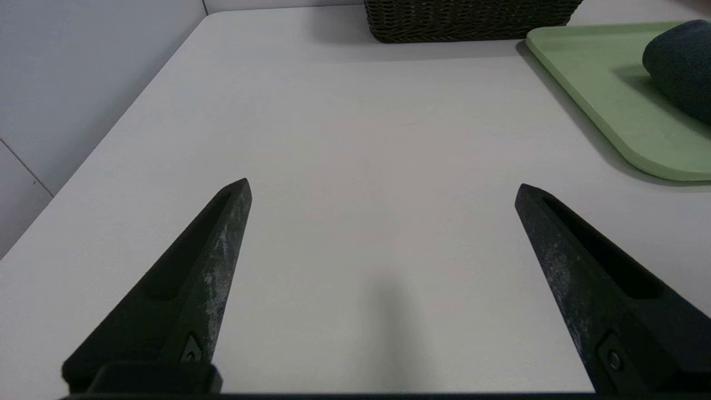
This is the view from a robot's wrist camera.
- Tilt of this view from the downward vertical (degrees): 46 deg
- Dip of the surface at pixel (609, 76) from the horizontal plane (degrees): 0 deg
